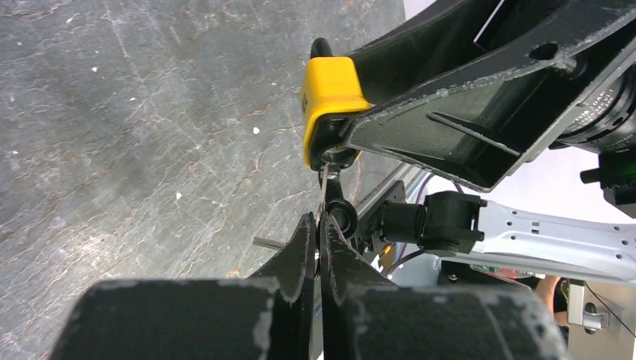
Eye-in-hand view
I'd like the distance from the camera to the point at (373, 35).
50.9 cm
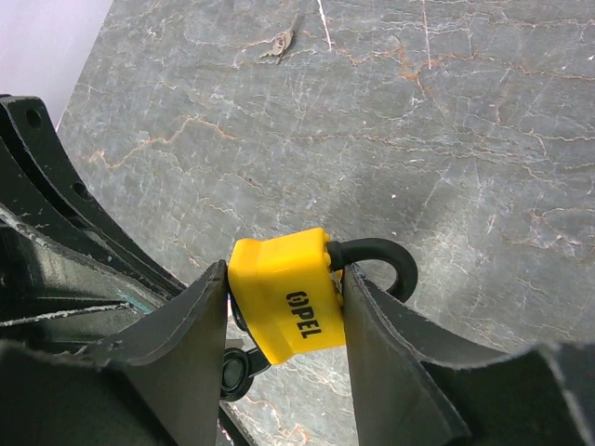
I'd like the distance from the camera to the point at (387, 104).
29.4 cm
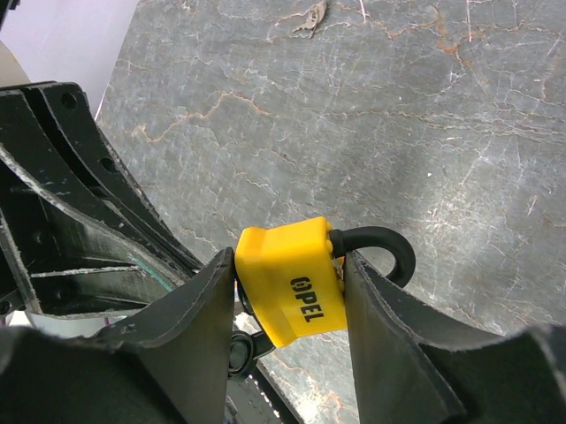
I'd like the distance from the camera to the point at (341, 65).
31.6 cm
